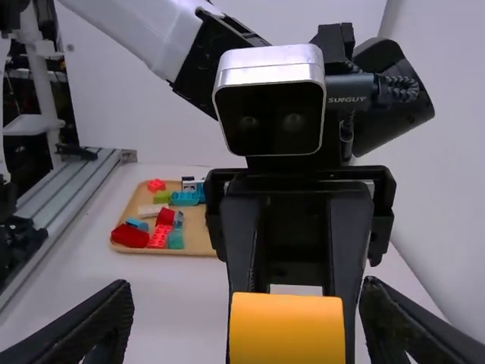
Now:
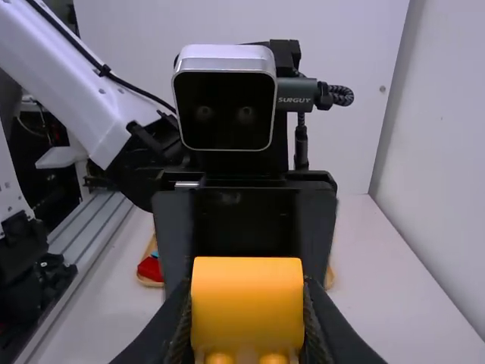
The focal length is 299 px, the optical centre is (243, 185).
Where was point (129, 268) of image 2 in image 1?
[103, 234]
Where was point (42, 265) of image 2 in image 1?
[10, 227]
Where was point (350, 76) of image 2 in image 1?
hidden
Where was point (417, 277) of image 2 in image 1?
hidden
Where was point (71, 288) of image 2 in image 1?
[42, 251]
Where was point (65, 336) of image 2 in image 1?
[35, 296]
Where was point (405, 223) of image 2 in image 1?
hidden
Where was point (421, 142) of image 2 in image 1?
hidden
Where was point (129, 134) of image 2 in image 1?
moved
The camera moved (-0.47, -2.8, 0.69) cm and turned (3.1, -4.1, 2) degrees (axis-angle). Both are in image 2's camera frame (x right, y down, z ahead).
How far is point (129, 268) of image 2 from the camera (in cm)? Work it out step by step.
Same point in image 1: (103, 234)
Lens distortion: small
Corrected for the turn = (103, 234) rotated by (-3.1, 4.1, -2) degrees = (129, 253)
Disparity in y = 253 - 268 = -15 px
Pixels from centre = 253 - 185 = 68 px
Depth = (focal length · move down - pixels from centre · move ahead) / disparity = (299 · (-2.8) - 68 · 0.69) / (-15) = (-837.2 - 46.92) / (-15) = -884.12 / (-15) = 58.9 cm
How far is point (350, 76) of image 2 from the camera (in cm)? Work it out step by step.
Same point in image 1: hidden, so can't triangulate
Depth ≈ 75.3 cm
